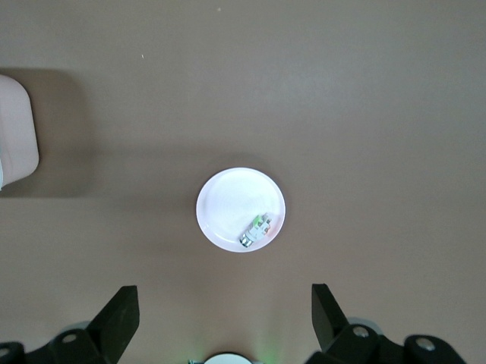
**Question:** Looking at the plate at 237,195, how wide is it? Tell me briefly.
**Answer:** Best guess: 0.185 metres.

